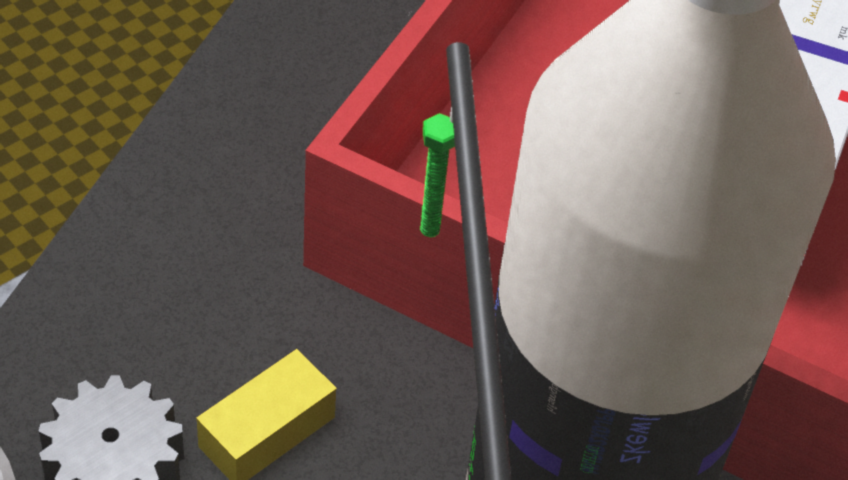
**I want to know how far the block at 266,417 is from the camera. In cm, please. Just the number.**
68.5

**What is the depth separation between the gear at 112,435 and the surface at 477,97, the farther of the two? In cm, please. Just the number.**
13.7

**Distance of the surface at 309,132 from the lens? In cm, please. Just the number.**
80.5

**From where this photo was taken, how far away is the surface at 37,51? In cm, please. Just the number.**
204.8

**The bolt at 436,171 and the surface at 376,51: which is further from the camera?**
surface at 376,51

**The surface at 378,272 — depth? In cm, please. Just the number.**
73.3

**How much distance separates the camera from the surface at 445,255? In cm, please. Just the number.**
70.2

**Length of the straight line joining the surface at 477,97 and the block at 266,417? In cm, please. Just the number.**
20.8

